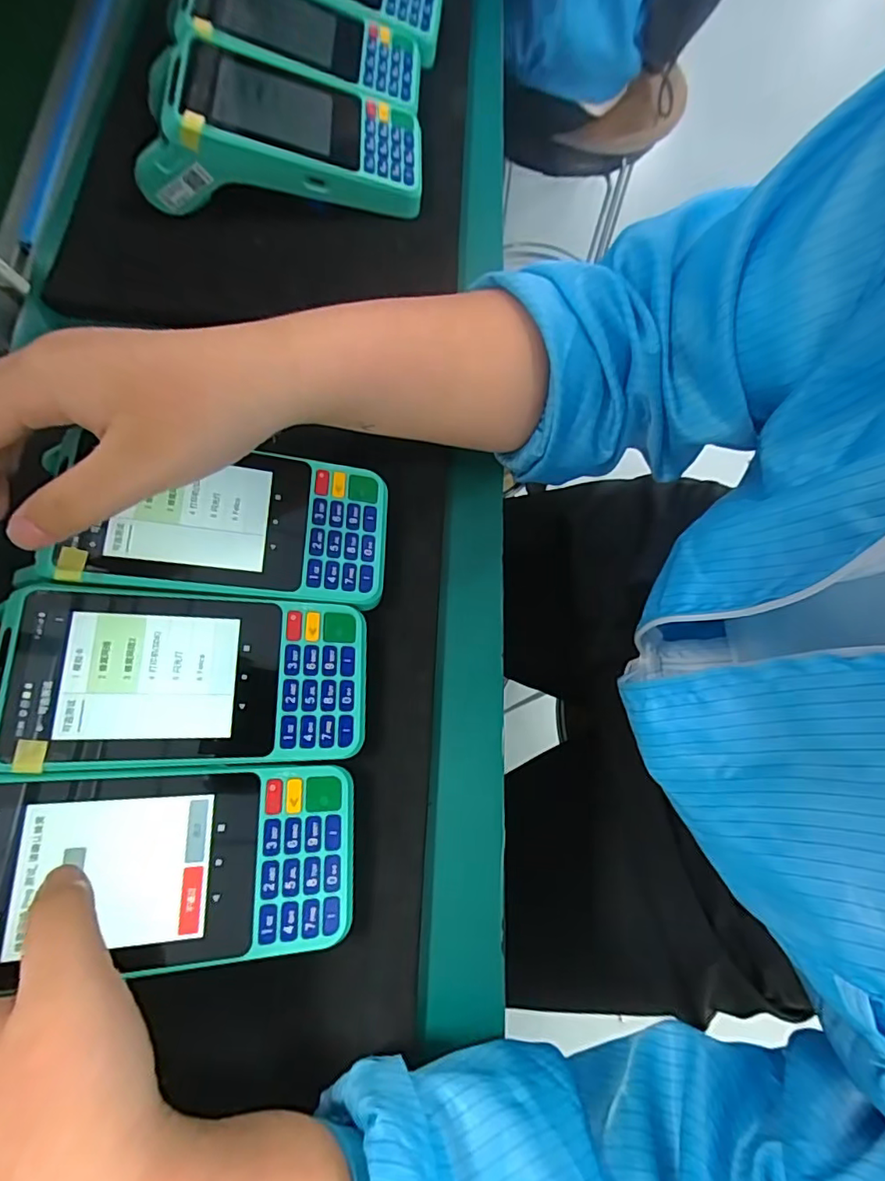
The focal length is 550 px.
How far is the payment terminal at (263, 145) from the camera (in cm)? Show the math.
Endpoints: (136, 159), (422, 165)
True span ≈ 18.0 cm
Span in the image = √((422 − 136)² + (165 − 159)²) = 286 px
Distance = focal length × true span / span in the image = 550 × 18.0 / 286 = 34.6 cm
